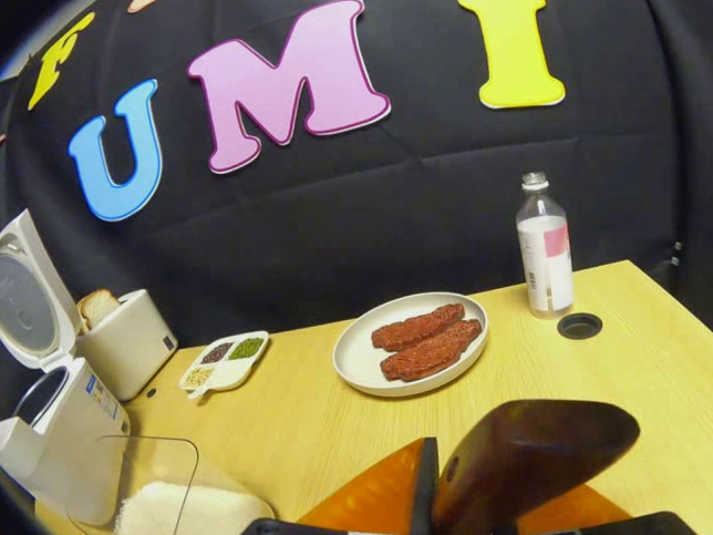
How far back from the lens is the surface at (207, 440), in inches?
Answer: About 15.4in from the camera.
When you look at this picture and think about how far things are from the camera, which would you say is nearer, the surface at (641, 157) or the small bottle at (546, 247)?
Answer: The small bottle at (546, 247).
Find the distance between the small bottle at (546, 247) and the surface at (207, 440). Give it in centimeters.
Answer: My estimate is 51.1cm.
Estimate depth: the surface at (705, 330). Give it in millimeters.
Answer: It's about 229mm away.
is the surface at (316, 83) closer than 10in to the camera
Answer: No.
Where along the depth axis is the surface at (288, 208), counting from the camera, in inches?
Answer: 25.4in, roughly.
